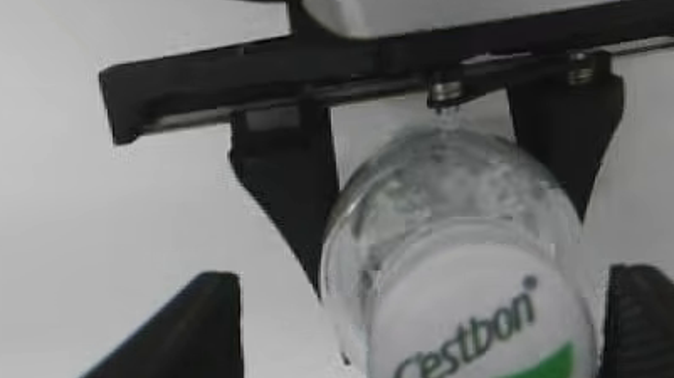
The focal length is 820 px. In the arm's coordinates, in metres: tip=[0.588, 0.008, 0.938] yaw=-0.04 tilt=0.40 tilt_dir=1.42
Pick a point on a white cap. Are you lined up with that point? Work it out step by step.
White cap: pixel (483, 367)
Where the gripper would land: (428, 332)
Offset right in the image ~ 0.007 m
Offset up in the image ~ -0.002 m
Image right, in the arm's axes = (cos(yaw), sin(yaw)) = (cos(-0.04), sin(-0.04)) = (0.999, -0.040)
Image up, in the arm's axes = (-sin(yaw), cos(yaw)) = (0.040, 0.999)
Move = offset right * image right + offset up * image up = 0.007 * (0.999, -0.040) + (-0.002) * (0.040, 0.999) = (0.007, -0.002) m
Target = tip + move = (0.588, 0.008) + (0.007, -0.002) = (0.595, 0.006) m
Distance to move = sqrt(0.007**2 + (-0.002)**2) = 0.007 m
Lined up (within 0.02 m)? 0.007 < 0.02, so yes
